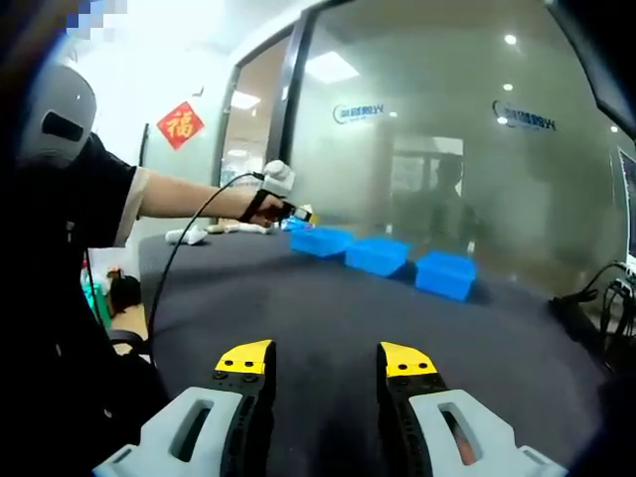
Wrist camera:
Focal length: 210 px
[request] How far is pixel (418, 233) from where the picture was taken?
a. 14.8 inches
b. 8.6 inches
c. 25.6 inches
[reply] c.
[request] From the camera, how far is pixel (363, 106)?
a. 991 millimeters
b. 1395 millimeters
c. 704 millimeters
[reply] c.
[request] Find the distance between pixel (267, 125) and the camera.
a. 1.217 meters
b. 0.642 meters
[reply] a.
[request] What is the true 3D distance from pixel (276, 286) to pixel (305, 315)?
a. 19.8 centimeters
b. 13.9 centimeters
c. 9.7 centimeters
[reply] c.
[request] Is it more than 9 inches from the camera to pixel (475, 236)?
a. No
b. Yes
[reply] b.
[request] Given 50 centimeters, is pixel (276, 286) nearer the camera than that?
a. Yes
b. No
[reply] a.
